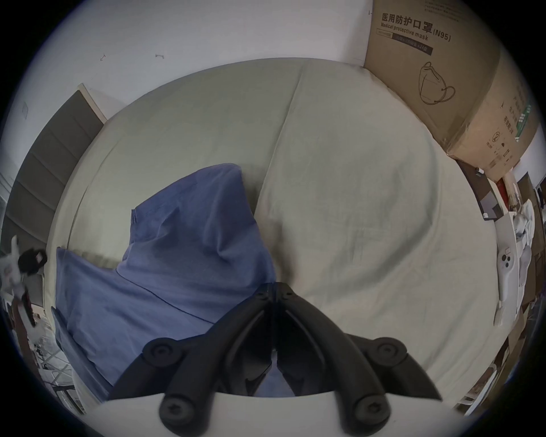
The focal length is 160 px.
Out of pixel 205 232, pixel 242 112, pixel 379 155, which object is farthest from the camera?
pixel 242 112

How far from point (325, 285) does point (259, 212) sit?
9.7 cm

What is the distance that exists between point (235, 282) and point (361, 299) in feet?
0.392

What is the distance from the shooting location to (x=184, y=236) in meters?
0.161

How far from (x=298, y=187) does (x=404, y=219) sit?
0.137 meters

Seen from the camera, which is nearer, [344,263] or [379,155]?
[344,263]

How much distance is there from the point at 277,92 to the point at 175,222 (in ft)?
1.047

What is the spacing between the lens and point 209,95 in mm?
306

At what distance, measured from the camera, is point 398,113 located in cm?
24.9

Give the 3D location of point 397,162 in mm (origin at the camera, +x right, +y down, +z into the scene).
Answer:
(185, -83, 185)

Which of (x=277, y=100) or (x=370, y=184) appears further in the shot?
(x=277, y=100)

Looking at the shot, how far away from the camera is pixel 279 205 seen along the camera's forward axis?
16.8 centimetres

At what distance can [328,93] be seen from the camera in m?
0.271

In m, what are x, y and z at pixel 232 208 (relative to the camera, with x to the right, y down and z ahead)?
(-0.040, -0.011, 0.158)

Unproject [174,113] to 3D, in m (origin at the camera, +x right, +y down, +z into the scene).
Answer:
(-0.234, -0.251, 0.286)

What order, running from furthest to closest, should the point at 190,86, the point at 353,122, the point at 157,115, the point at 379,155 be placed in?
the point at 190,86 > the point at 157,115 > the point at 353,122 > the point at 379,155

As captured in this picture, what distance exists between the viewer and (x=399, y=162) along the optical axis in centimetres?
18.5

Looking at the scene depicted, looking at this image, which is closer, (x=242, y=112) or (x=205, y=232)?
(x=205, y=232)

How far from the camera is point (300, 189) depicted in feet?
0.570

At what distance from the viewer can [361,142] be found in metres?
0.202

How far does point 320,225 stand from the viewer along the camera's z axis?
0.513 ft

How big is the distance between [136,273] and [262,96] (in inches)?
14.57
